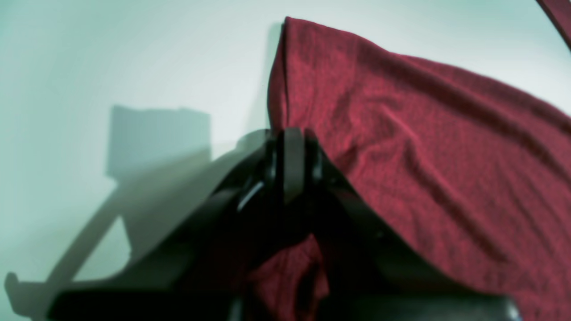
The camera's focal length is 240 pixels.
1. How far is pixel column 543, row 245 from me, looking through this camera? [centimeters] Number only.
14.9
2. How far are pixel column 543, row 245 and pixel column 219, row 213 from each other? [centimeters] Number only.
20.0
3. Please report how much more distance separates the camera from pixel column 461, row 100 than from pixel column 225, row 160. [centimeters] Number only.
3.9
